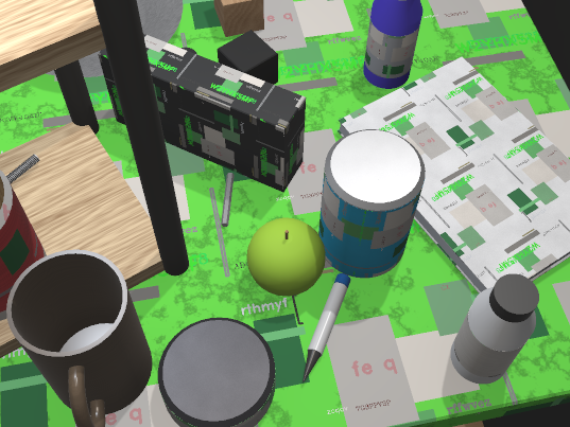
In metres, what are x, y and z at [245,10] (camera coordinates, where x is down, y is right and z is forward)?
(-0.201, -0.039, 0.754)

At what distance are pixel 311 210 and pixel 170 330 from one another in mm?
161

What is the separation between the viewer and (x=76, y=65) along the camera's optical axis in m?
0.634

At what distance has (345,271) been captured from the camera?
0.621m

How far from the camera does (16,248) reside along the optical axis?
0.538 metres

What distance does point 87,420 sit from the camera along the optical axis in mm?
478

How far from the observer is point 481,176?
665 millimetres

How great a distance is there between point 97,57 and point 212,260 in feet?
0.843

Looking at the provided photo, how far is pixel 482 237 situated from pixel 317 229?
138 millimetres

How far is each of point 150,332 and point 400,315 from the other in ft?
0.656

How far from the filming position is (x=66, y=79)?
0.639 meters

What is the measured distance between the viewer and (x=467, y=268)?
62.1 centimetres

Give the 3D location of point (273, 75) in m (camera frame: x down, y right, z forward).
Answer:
(-0.132, -0.011, 0.730)

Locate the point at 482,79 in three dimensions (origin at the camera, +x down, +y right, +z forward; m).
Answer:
(-0.128, 0.189, 0.727)

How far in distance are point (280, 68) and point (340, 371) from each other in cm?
31.9

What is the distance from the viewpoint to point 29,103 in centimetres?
72.6

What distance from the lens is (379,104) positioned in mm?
709
